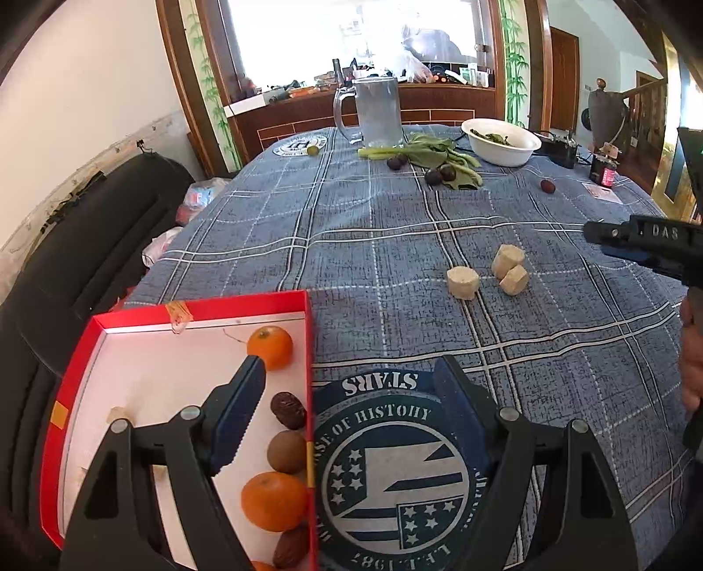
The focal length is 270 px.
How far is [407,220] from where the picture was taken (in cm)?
28.9

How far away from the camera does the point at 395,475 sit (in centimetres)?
12.5

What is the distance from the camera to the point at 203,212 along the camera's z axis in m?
0.378

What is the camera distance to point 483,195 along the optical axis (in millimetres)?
293

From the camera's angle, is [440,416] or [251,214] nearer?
[440,416]

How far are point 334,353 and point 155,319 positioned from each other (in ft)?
0.575

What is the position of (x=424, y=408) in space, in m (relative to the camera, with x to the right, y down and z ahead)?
(0.047, 0.073, 0.150)

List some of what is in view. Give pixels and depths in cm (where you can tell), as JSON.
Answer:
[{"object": "round blue emblem", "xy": [396, 475], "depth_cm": 12.5}, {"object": "tablecloth", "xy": [396, 246], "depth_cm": 26.2}, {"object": "red box", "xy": [75, 378]}]

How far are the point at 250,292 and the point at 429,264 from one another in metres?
0.167

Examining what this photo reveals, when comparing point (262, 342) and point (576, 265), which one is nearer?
point (262, 342)

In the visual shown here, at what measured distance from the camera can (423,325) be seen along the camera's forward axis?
0.627 feet

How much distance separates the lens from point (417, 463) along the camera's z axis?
12.8 centimetres

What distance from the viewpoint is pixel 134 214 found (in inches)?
30.23

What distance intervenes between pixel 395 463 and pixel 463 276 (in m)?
0.146

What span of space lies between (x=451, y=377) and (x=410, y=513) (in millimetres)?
90

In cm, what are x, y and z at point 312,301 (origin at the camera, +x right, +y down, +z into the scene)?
(-3.0, 0.9, 22.7)

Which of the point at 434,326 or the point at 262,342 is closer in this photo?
the point at 262,342

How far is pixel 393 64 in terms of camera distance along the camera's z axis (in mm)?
841
